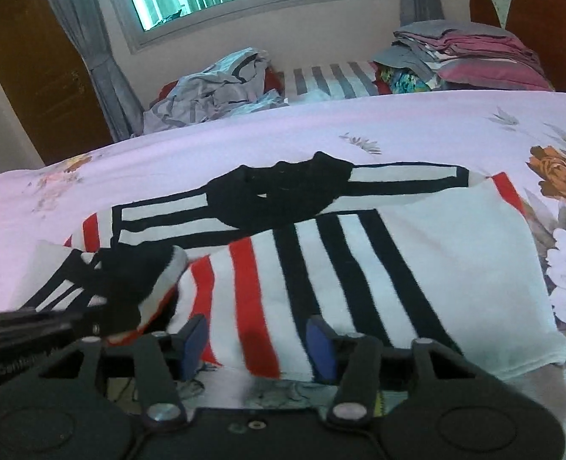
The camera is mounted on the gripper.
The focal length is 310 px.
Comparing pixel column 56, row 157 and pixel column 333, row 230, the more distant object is pixel column 56, row 157.
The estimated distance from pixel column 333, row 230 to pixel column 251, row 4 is 1.74 m.
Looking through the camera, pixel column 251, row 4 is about 1.43 m away.
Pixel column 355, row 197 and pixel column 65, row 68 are 2.15 m apart.
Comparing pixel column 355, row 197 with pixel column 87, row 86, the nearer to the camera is pixel column 355, row 197.
